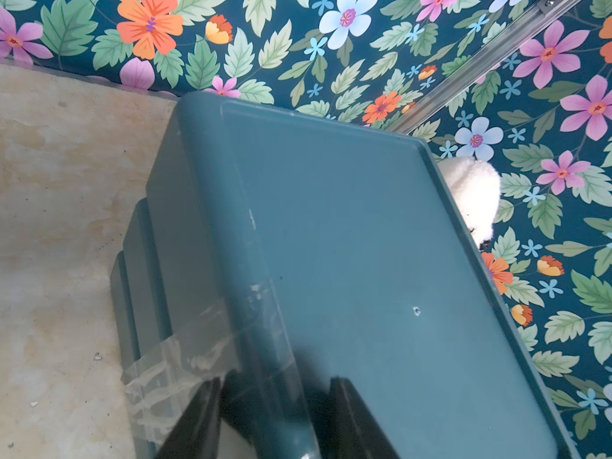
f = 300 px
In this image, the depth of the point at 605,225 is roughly 0.56 metres.
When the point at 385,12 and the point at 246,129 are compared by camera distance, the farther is the point at 385,12.
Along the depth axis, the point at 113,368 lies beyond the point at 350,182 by 0.07 metres.
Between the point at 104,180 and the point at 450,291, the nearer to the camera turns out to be the point at 450,291.
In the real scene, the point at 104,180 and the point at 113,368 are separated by 0.16 metres, point to point.
